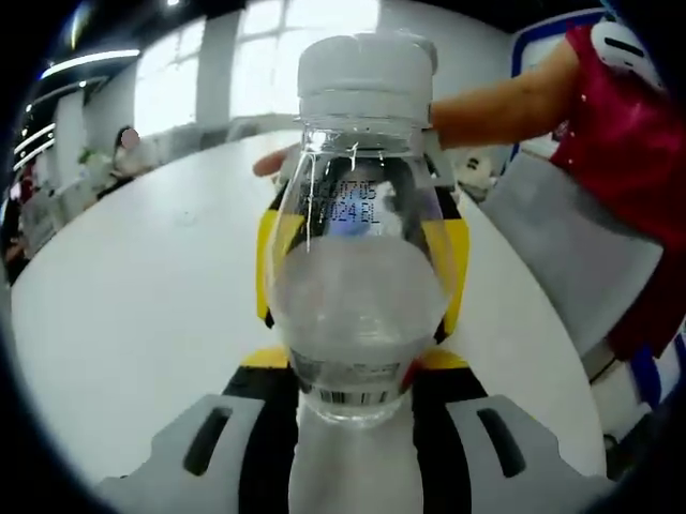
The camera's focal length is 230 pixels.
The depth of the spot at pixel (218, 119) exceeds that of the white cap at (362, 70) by 2175 mm.
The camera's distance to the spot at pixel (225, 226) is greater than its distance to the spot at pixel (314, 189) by 249 mm.
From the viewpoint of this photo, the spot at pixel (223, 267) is 235 mm away.
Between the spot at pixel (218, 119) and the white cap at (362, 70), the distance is 3253 mm.
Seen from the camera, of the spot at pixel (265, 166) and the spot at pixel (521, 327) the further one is the spot at pixel (521, 327).
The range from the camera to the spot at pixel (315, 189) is 61 mm.
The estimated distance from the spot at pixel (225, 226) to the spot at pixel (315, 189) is 311 mm.
